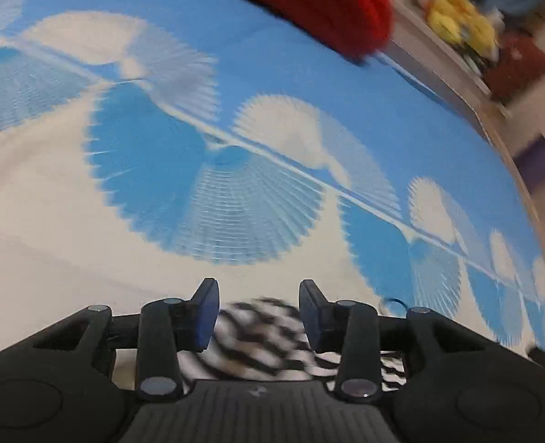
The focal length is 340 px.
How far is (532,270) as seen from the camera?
75.4 centimetres

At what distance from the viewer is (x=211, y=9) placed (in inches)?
20.12

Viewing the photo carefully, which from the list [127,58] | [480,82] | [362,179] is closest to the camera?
[127,58]

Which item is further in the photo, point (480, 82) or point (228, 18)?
point (480, 82)

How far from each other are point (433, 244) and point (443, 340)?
0.467 meters

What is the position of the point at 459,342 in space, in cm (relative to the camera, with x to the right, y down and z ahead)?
(5.0, 3.3, 7.7)

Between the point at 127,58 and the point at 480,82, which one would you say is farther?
the point at 480,82

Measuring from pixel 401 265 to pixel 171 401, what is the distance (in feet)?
1.357

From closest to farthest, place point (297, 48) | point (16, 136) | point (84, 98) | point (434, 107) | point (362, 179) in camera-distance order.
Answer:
point (16, 136) → point (84, 98) → point (362, 179) → point (297, 48) → point (434, 107)

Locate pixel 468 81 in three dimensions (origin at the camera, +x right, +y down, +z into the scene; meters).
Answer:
(0.867, -0.598, 1.225)

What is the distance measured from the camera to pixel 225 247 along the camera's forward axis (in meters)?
0.291

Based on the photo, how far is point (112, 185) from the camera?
259 mm

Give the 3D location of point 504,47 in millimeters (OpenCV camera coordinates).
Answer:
(1134, -815, 1201)

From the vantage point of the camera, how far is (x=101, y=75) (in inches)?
12.10

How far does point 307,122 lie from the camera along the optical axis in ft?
1.563

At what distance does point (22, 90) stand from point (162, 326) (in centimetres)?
30.4

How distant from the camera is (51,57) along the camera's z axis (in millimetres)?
280

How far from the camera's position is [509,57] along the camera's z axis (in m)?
1.165

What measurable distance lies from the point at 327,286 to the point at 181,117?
0.231m

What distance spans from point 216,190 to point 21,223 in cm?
17.9

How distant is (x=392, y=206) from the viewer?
486mm

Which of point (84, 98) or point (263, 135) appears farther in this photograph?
point (263, 135)

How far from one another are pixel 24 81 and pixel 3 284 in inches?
8.10
